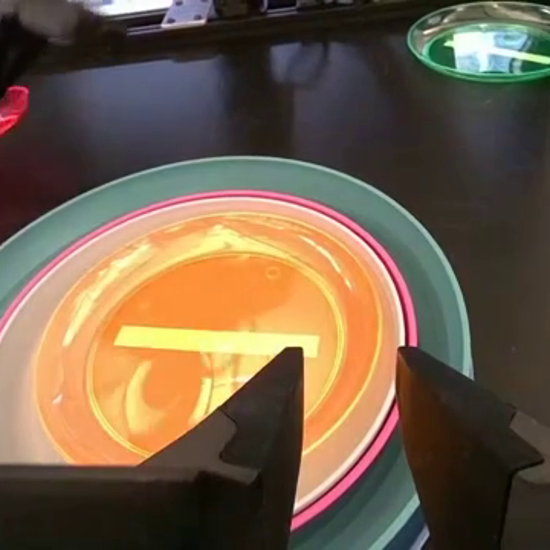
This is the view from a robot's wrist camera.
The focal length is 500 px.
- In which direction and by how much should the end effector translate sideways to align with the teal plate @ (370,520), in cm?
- right by 1.4 cm
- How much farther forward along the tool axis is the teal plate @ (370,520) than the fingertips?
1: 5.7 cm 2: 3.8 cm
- 2
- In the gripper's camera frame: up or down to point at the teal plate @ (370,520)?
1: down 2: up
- 1
